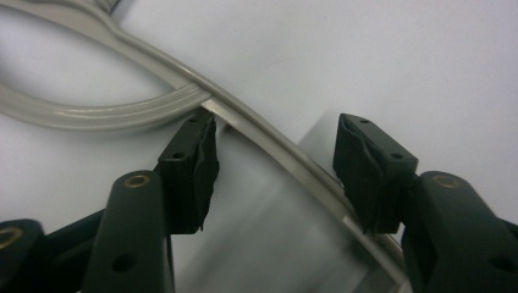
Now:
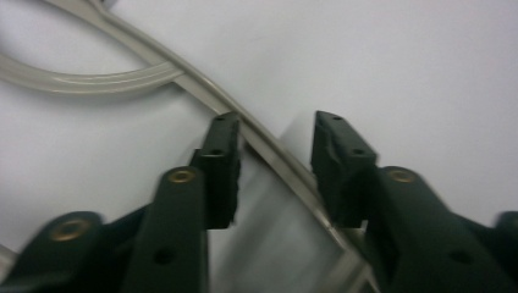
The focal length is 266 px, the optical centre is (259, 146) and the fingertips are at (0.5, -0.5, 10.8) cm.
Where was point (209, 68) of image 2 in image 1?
[230, 84]
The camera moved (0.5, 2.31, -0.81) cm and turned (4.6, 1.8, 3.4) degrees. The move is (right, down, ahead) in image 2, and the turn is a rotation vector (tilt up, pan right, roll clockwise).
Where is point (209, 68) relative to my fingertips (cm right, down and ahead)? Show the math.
Match in image 1: (230, 84)
Lens distortion: small
Corrected for the turn = (230, 84) rotated by (-4.6, -1.8, -3.4) degrees = (219, 108)
Disparity in y = 108 - 68 = 40 px
Pixels from centre = 108 - 146 = -38 px
Depth = (focal length * move down - pixels from centre * move ahead) / disparity = (266 * 2.31 - (-38) * (-0.81)) / 40 = (614.46 - 30.78) / 40 = 583.68 / 40 = 14.6 cm
Right of the camera = (x - centre x) * depth / focal length = (209 - 259) * 14.6 / 266 = -2.7 cm
Down from the camera = (y - centre y) * depth / focal length = (68 - 146) * 14.6 / 266 = -4.3 cm
Offset = (right, down, depth) - fingertips = (-2.7, -4.3, 14.6) - (0.5, -0.5, 10.8) = (-3.2, -3.8, 3.8) cm
Is that point where the fingertips would close? no
